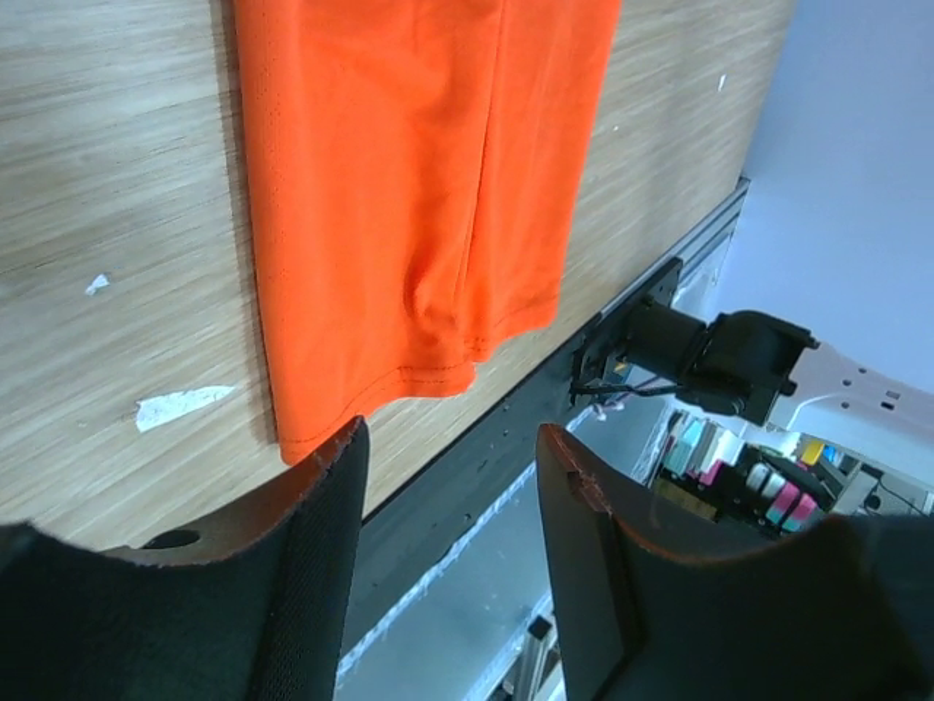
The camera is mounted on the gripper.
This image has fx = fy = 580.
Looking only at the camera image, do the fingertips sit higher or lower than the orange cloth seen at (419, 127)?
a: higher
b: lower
b

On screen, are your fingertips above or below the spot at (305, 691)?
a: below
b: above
b

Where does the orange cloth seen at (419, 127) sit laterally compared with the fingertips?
Left 1.4 centimetres.

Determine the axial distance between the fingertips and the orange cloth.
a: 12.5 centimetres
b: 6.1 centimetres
a

